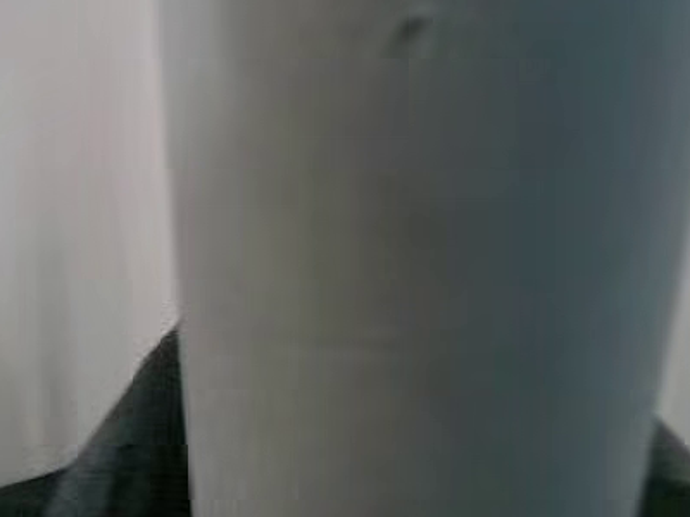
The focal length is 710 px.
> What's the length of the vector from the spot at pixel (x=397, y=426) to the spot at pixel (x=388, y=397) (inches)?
0.1 inches
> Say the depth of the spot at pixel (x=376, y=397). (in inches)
2.5 inches
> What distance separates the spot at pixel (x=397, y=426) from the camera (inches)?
2.5 inches
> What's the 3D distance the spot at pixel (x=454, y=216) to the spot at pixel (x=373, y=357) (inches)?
0.6 inches
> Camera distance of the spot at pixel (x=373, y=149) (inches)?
2.2 inches
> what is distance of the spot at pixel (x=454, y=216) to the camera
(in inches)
2.3 inches
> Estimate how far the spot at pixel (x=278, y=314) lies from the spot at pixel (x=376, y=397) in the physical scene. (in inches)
0.4 inches
